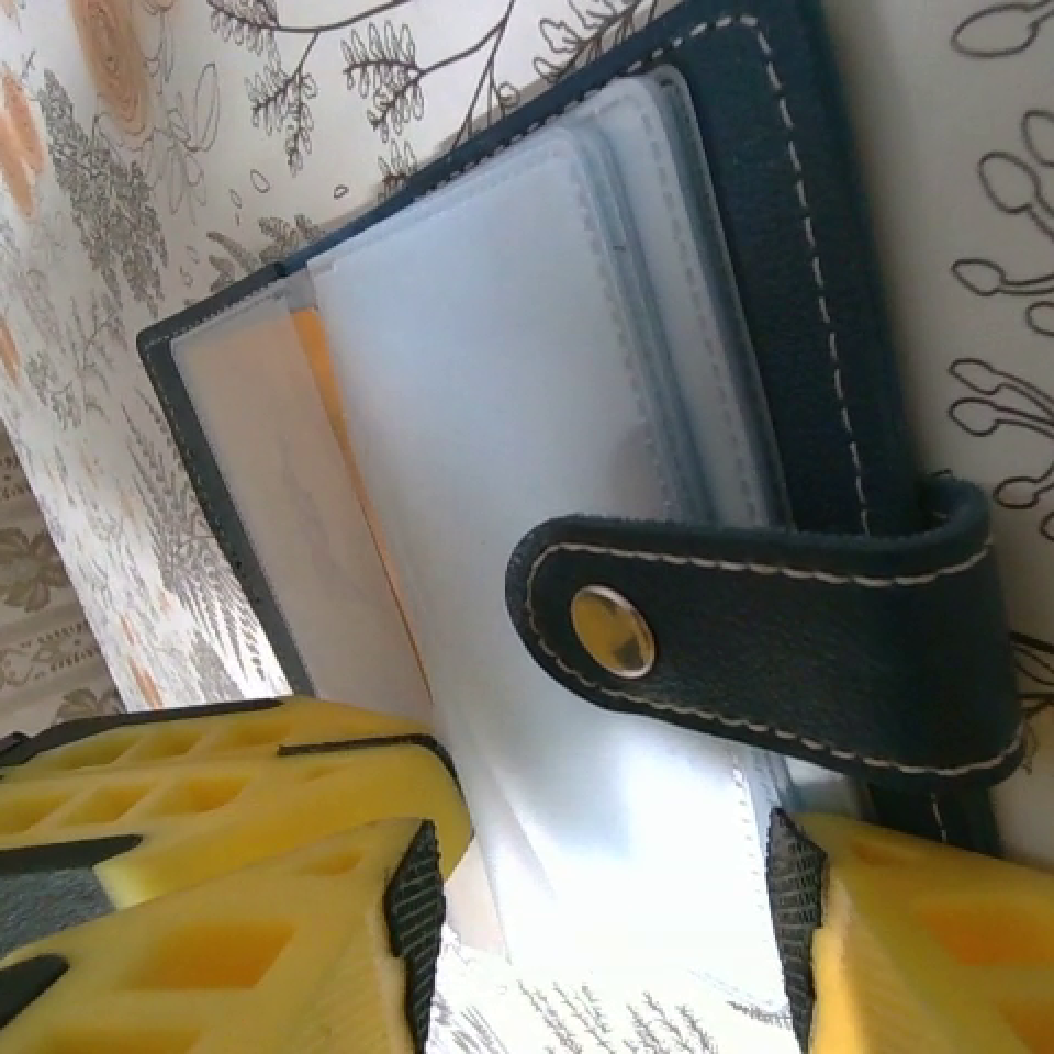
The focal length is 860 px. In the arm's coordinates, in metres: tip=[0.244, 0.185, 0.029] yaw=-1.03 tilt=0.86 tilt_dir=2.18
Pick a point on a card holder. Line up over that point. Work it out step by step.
Card holder: at (769, 288)
Where the gripper would land: (716, 776)
Error right in the image ≈ 0.002 m
Error up in the image ≈ 0.058 m
Image right, in the arm's axes = (cos(yaw), sin(yaw)) = (cos(-1.03), sin(-1.03)) = (0.515, -0.857)
Image up, in the arm's axes = (-sin(yaw), cos(yaw)) = (0.857, 0.515)
Move = error right * image right + error up * image up = 0.002 * (0.515, -0.857) + 0.058 * (0.857, 0.515) = (0.051, 0.028) m
New position = tip + move = (0.244, 0.185) + (0.051, 0.028) = (0.295, 0.213) m
Length of the move = sqrt(0.051^2 + 0.028^2) = 0.058 m
Lined up before moving (within 0.02 m)? 0.058 >= 0.02, so no
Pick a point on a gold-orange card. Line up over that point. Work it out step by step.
Gold-orange card: at (341, 420)
Where the gripper would land: (716, 776)
Error right in the image ≈ -0.081 m
Error up in the image ≈ 0.024 m
Image right, in the arm's axes = (cos(yaw), sin(yaw)) = (cos(-1.03), sin(-1.03)) = (0.515, -0.857)
Image up, in the arm's axes = (-sin(yaw), cos(yaw)) = (0.857, 0.515)
Move = error right * image right + error up * image up = -0.081 * (0.515, -0.857) + 0.024 * (0.857, 0.515) = (-0.021, 0.082) m
New position = tip + move = (0.244, 0.185) + (-0.021, 0.082) = (0.223, 0.267) m
Length of the move = sqrt((-0.021)^2 + 0.082^2) = 0.085 m
Lined up before moving (within 0.02 m)? 0.085 >= 0.02, so no
